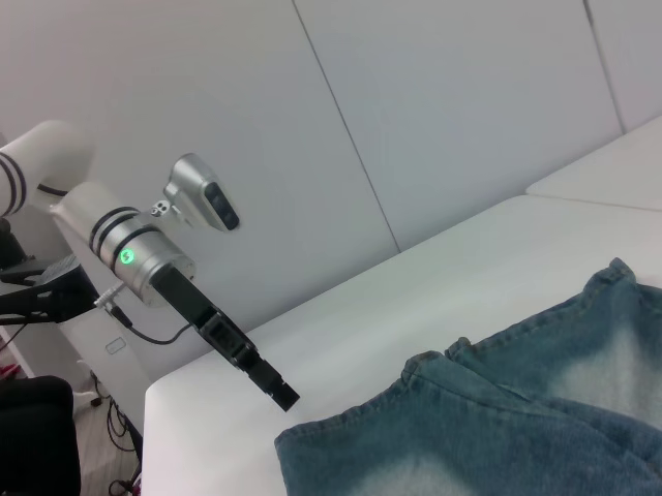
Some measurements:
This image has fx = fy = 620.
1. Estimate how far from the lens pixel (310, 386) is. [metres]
0.622 metres
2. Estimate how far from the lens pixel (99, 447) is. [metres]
2.469 metres
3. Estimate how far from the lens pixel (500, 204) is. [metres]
0.914 metres
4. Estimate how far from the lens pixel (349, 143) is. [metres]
0.860 metres
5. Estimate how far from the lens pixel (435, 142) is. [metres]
0.893 metres
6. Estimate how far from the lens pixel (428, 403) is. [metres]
0.479 metres
